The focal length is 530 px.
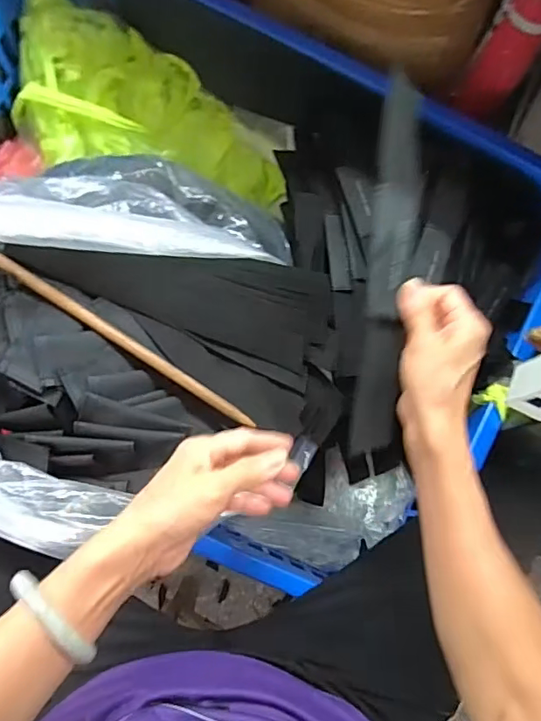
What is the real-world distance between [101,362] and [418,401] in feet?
1.01

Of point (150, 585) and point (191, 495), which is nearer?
point (191, 495)

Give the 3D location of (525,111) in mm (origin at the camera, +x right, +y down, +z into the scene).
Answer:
(370, -356, 809)

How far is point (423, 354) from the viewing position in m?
0.39

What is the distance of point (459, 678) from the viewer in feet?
1.12

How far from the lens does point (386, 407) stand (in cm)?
42.4

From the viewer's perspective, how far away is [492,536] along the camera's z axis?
350 mm

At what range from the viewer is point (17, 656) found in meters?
0.28

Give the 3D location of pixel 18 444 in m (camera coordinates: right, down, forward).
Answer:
(-0.237, 0.080, 0.488)

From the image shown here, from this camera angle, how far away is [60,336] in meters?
0.51

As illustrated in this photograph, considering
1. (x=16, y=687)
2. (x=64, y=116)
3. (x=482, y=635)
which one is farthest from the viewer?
(x=64, y=116)

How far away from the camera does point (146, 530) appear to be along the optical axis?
31.6 cm

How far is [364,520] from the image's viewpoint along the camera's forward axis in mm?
705

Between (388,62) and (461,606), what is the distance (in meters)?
0.68

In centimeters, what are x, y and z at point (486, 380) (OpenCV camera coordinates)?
(26.8, 2.7, 66.0)

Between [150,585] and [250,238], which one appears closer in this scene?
[250,238]

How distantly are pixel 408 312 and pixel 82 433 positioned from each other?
1.029 feet

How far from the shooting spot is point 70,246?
18.69 inches

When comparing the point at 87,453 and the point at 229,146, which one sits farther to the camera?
the point at 229,146

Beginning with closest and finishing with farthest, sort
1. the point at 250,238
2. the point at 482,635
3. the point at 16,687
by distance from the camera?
the point at 16,687 < the point at 482,635 < the point at 250,238

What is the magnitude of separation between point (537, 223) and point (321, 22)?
0.38 m

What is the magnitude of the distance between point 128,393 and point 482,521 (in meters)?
0.34

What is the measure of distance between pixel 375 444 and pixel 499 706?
0.637 feet
